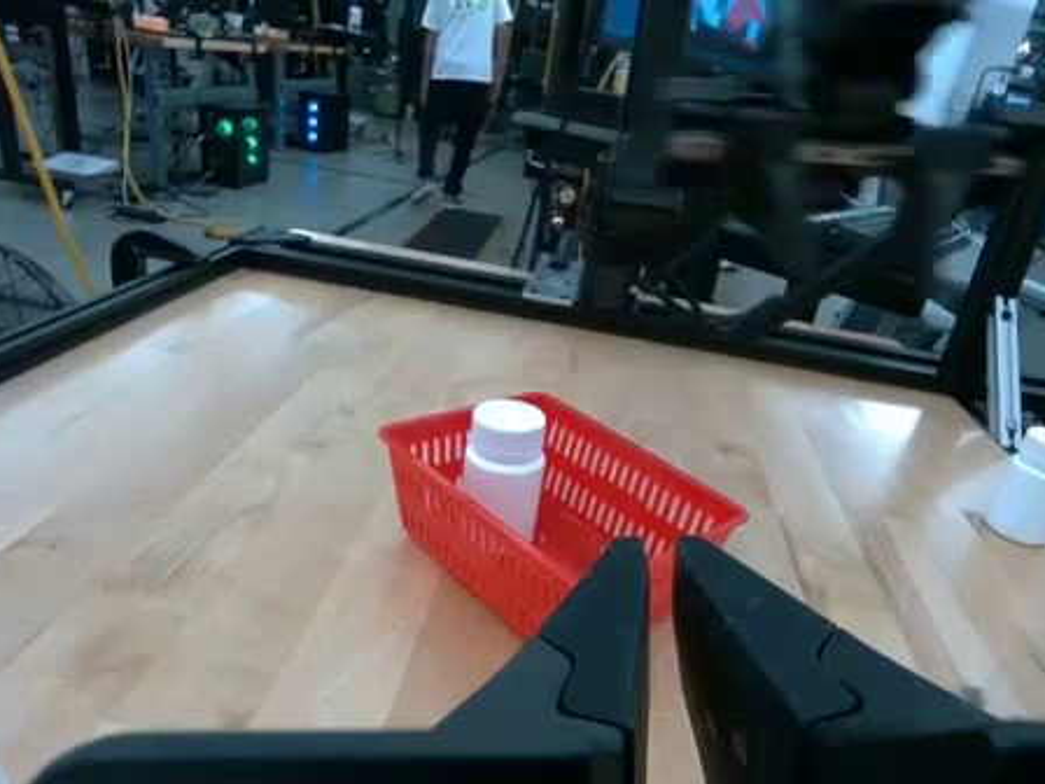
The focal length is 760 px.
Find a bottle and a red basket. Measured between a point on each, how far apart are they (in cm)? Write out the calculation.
Bottle: pixel (502, 456), depth ≈ 35.8 cm
Red basket: pixel (616, 493), depth ≈ 41.2 cm
Gap in the image plane ≈ 6.0 cm
Depth gap = 41.2 − 35.8 = 5.4 cm
Total distance = √(gap in the image plane² + depth gap²) = √(6.0² + 5.4²) = 8.1 cm
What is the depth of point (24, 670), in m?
0.275
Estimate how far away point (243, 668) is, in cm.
29.5
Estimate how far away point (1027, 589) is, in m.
0.444
